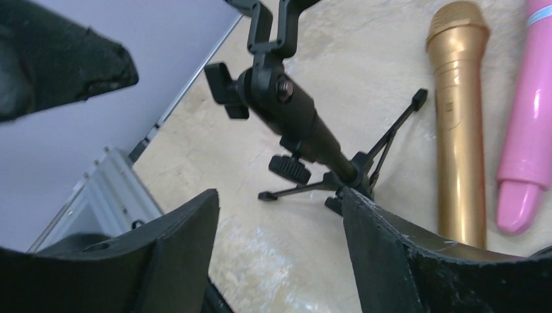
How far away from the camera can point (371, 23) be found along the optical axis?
0.333 m

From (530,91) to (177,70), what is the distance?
481 millimetres

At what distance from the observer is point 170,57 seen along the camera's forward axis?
0.478 m

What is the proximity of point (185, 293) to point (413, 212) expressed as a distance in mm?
210

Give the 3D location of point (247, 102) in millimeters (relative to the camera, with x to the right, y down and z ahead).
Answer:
(-13, -22, 109)

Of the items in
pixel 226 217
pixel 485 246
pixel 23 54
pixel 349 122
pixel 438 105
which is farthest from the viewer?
pixel 226 217

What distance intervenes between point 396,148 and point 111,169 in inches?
17.62

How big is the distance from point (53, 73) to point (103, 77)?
0.014 m

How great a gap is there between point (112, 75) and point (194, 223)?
58 mm

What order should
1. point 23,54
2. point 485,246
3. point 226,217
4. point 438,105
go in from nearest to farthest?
1. point 23,54
2. point 485,246
3. point 438,105
4. point 226,217

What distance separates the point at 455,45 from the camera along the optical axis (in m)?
0.235

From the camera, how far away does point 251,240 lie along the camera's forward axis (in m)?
0.309

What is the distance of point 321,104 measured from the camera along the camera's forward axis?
32.7cm

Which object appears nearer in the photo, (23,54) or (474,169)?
(23,54)

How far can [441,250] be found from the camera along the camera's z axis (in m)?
0.066

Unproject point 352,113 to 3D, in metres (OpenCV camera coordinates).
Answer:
(0.077, -0.051, 0.305)

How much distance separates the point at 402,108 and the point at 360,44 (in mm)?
101

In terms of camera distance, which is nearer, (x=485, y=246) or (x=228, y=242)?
(x=485, y=246)

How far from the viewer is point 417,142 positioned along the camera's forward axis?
26.3 cm

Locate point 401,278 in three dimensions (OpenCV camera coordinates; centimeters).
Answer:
(3.1, 3.1, 7.3)

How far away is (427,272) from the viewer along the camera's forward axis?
0.061 meters

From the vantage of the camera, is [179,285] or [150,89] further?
[150,89]

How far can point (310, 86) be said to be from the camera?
1.123 feet
